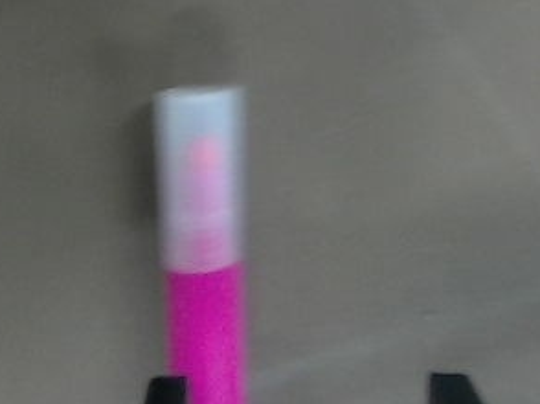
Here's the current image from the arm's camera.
1. How far does point (x=217, y=76) lie from the point of view of this shot? I need it in meters. Round it. Reply in plain English.
Somewhere near 0.18 meters.
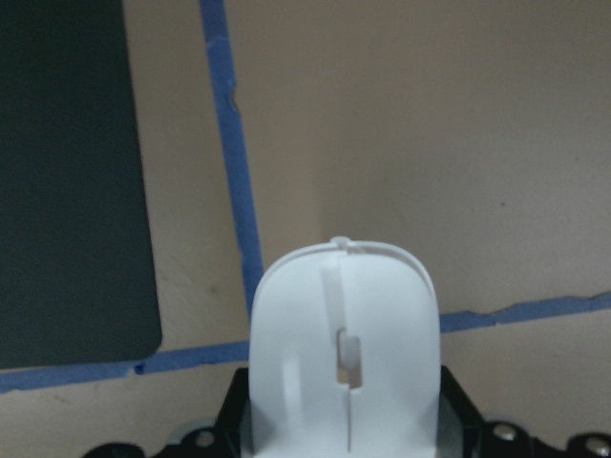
2. How far does the mouse near (x=344, y=334) lie from the point of view of this shot? I need it in meters. Round it. Reply in plain English.
Somewhere near 0.13 meters.
